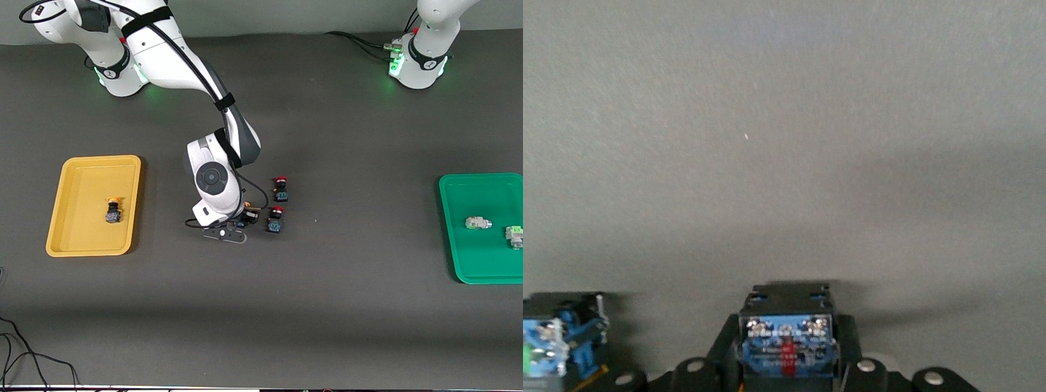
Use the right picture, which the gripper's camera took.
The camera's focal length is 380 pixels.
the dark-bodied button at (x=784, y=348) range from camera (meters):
0.140
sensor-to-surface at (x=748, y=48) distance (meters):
0.153
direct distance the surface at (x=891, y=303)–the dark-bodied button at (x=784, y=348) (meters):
0.053
